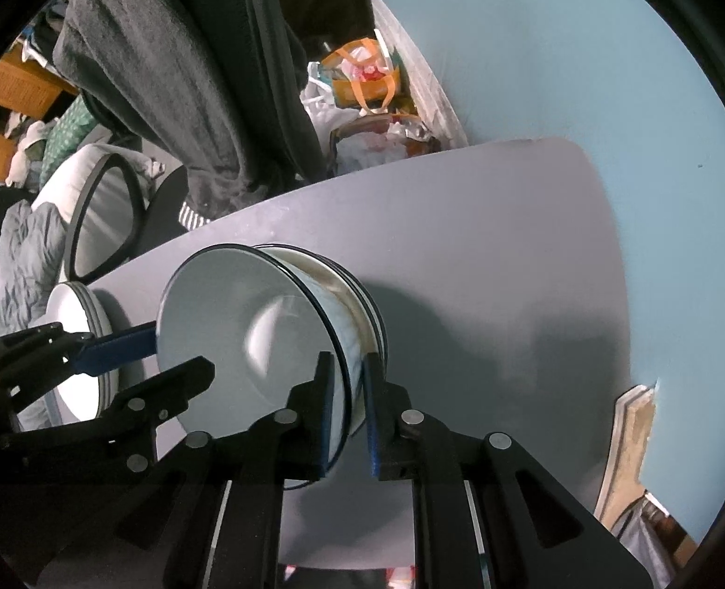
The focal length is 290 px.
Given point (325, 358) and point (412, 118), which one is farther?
point (412, 118)

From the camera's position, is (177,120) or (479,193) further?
(177,120)

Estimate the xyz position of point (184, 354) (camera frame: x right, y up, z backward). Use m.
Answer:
(-0.100, -0.035, -0.139)

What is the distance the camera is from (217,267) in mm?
131

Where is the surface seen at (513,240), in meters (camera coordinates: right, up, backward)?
(0.112, 0.040, -0.191)

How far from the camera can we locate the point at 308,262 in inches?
5.67

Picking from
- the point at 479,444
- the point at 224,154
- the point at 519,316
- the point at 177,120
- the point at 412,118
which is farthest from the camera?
the point at 412,118

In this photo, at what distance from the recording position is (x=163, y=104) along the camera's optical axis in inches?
9.09

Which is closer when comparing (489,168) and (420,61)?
(489,168)

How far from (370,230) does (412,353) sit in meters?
0.093

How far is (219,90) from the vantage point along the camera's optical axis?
207mm

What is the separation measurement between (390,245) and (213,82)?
9.17 inches

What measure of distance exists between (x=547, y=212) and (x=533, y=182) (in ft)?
0.086

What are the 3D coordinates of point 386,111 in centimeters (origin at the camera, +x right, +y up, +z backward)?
(6.7, 46.5, -63.0)

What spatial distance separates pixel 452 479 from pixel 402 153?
2.255ft

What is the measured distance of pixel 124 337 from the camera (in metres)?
0.114

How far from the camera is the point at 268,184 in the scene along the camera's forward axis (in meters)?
0.396

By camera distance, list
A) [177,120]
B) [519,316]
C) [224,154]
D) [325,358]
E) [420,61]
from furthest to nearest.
[420,61], [224,154], [177,120], [519,316], [325,358]

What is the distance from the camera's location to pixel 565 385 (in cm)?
18.5

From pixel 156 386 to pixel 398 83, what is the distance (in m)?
0.810

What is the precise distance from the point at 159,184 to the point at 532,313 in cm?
134.5

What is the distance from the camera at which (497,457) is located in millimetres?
65

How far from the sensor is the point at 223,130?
278 millimetres
